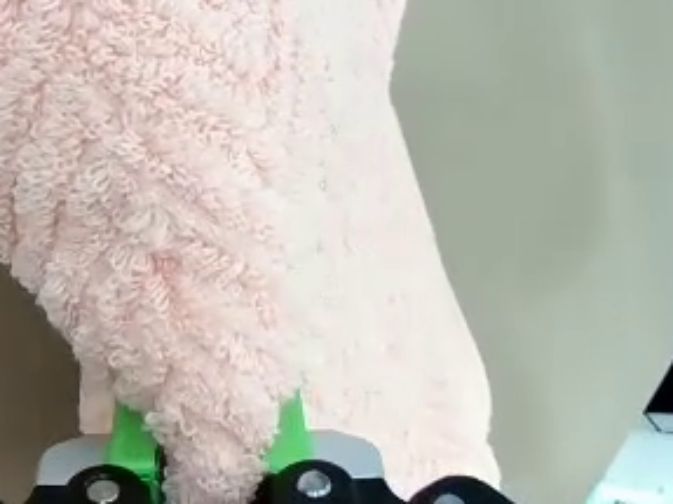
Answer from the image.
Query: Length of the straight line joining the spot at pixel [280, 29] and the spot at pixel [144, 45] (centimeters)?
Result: Roughly 2.5cm
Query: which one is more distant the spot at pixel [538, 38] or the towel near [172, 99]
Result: The spot at pixel [538, 38]
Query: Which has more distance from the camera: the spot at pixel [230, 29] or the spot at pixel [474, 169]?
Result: The spot at pixel [474, 169]
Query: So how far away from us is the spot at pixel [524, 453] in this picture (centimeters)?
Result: Roughly 47.7cm
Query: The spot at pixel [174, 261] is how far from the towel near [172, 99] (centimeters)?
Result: Roughly 2.4cm
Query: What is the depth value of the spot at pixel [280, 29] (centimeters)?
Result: Roughly 13.6cm
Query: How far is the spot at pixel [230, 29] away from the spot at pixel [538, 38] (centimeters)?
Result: Roughly 41.4cm
